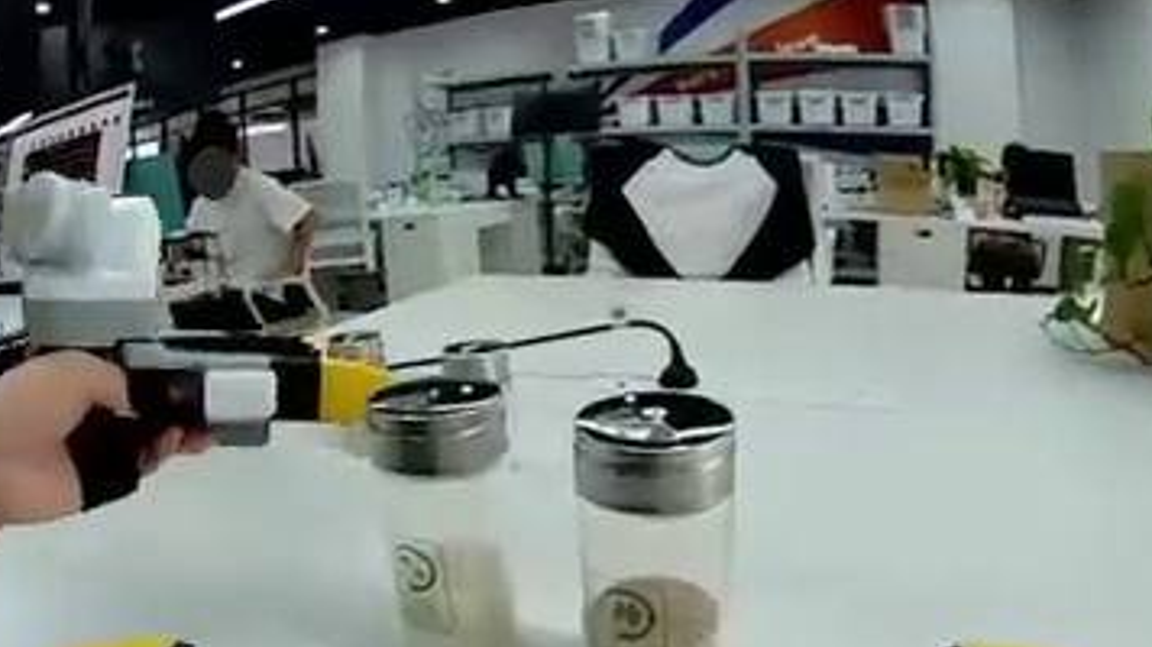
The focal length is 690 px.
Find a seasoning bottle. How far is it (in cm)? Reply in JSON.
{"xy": [655, 454], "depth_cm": 19.9}
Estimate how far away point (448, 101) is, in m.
5.68
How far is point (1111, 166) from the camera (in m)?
0.67
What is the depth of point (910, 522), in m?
0.36
